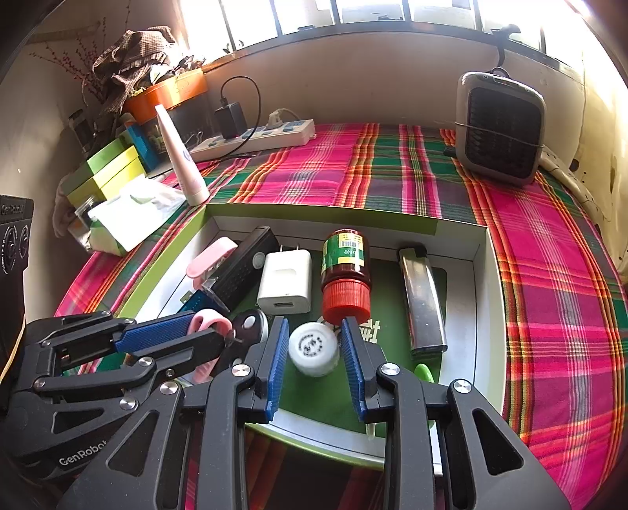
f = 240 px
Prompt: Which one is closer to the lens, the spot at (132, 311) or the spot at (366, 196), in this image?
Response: the spot at (132, 311)

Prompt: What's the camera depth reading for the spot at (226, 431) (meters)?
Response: 0.051m

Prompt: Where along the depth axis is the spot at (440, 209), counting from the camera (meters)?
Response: 0.205m

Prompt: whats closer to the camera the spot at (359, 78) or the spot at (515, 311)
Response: the spot at (515, 311)

